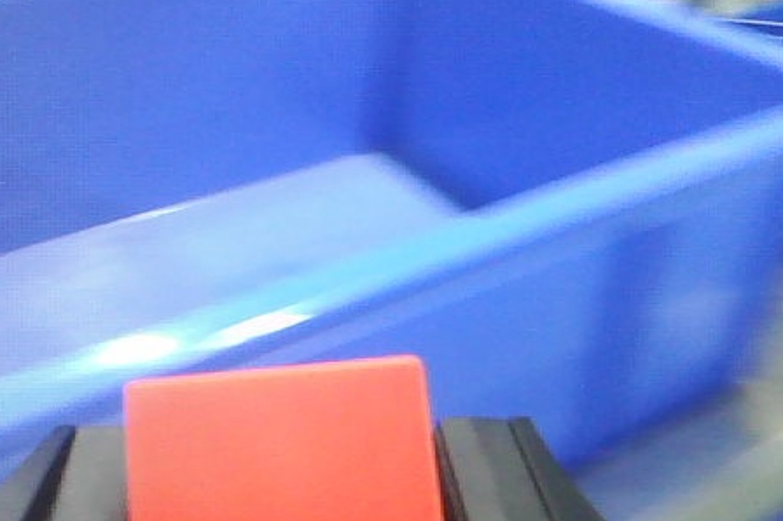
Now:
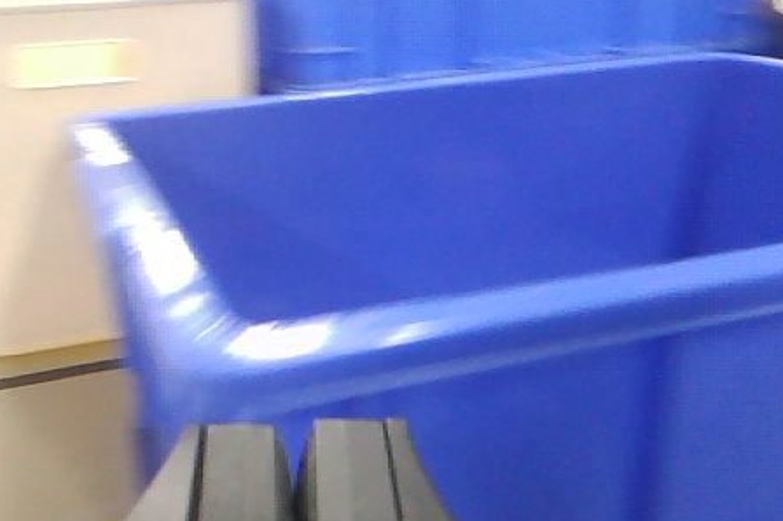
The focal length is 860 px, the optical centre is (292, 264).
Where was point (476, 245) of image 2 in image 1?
[167, 142]
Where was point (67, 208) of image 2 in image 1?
out of view
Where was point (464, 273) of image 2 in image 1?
[158, 171]
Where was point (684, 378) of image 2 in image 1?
hidden
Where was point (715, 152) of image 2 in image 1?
[404, 28]
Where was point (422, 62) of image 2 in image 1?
out of view
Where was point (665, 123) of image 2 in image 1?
[353, 0]
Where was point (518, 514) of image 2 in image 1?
out of view
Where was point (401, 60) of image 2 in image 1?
out of view
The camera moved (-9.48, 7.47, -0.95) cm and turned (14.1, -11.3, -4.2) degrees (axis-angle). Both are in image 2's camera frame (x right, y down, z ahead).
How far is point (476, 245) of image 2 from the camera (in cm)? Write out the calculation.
Match in image 1: (167, 142)
Lens distortion: small
Without the rotation = (167, 142) rotated by (-14.1, 11.3, 4.2) degrees = (340, 353)
Parallax in x = 340 - 476 = -136 px
Pixels from centre = 340 - 292 = 48 px
Depth = (focal length · move right - pixels from centre · move ahead) / parallax = (860 · (-9.48) - 48 · (-0.95)) / (-136) = (-8152.8 - (-45.6)) / (-136) = -8107.2 / (-136) = 59.6 cm
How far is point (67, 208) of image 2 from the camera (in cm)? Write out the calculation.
Match in image 1: out of view, so can't triangulate
Estimated depth ≈ 55.7 cm
